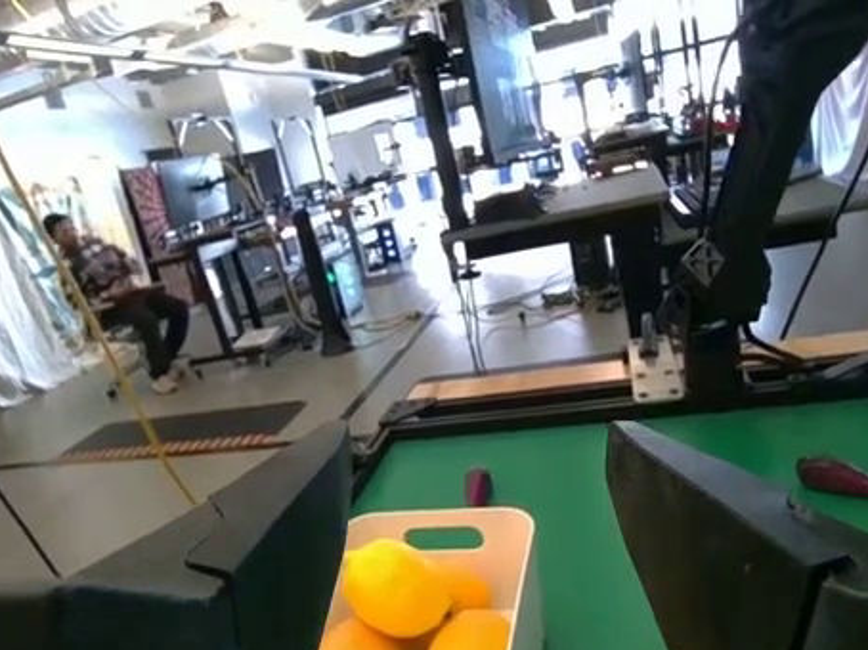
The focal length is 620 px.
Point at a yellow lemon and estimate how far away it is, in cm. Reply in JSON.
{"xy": [392, 584], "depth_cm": 34.9}
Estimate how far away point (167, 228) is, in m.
3.708
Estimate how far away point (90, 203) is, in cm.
462.6
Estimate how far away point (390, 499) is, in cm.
61.0
